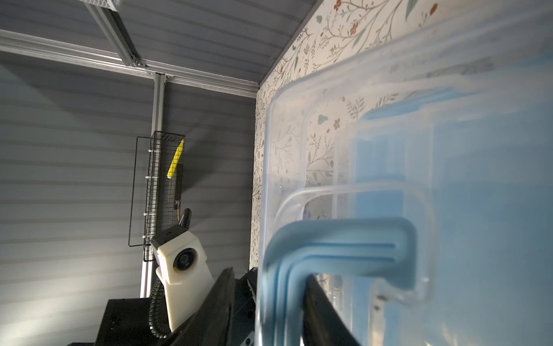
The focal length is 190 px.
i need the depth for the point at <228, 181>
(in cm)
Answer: 80.8 cm
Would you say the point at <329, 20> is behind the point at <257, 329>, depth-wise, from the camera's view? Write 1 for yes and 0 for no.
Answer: 1
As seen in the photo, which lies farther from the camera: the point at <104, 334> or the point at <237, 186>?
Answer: the point at <237, 186>
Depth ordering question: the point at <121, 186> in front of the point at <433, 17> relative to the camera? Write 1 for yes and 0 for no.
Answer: 0
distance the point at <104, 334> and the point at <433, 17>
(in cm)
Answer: 43.5 cm
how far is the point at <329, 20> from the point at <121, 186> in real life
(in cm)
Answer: 77.1 cm
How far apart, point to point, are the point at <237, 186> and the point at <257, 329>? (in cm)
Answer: 74.6 cm
